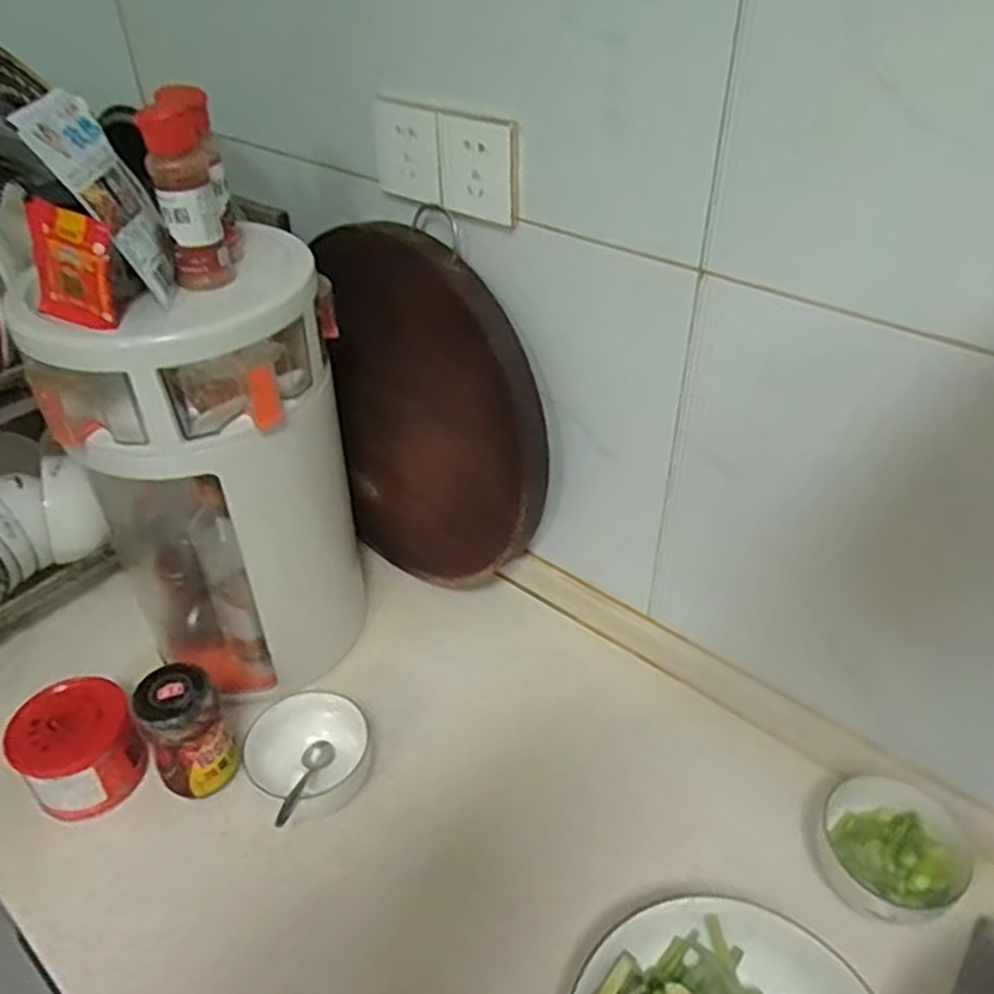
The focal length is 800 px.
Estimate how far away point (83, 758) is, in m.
0.657
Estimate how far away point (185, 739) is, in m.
0.669
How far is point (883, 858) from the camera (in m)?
0.627
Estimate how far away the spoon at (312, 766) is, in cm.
68.4
